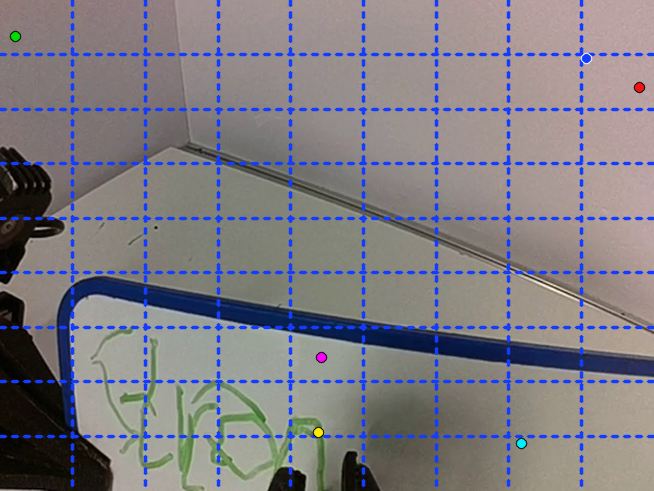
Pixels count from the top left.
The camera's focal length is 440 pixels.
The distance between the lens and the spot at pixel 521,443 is 122 mm.
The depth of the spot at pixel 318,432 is 131 mm.
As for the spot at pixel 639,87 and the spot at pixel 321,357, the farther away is the spot at pixel 639,87.
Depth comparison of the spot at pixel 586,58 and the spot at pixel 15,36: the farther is the spot at pixel 15,36.
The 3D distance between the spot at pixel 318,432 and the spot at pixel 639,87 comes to 395 mm.
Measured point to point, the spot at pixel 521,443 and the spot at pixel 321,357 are 71 mm apart.
